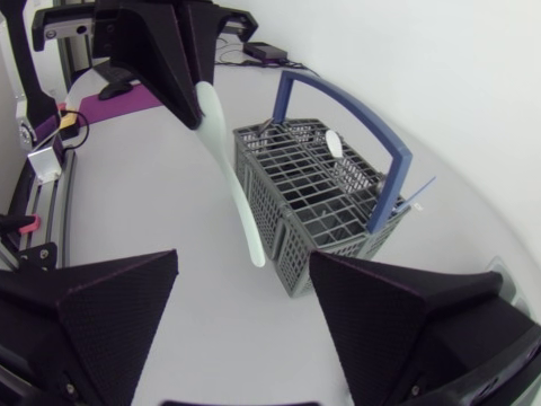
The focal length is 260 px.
**Given pixel (254, 341) and pixel (62, 12), return the one closer to the camera.**
pixel (62, 12)

**Given pixel (335, 81) and pixel (363, 324), return the one closer to the camera.**
pixel (363, 324)

**Given pixel (76, 246) and pixel (169, 162), return the one closer to the camera.**
pixel (76, 246)

**How far from the camera would you say pixel (287, 271) is (m)?**
about 0.30 m

**I'm wondering how far pixel (254, 341) is from pixel (76, 246). I need it in m.**
about 0.30 m

**Next, the distance between pixel (62, 12) and pixel (335, 81). I need it in m.**
about 0.98 m

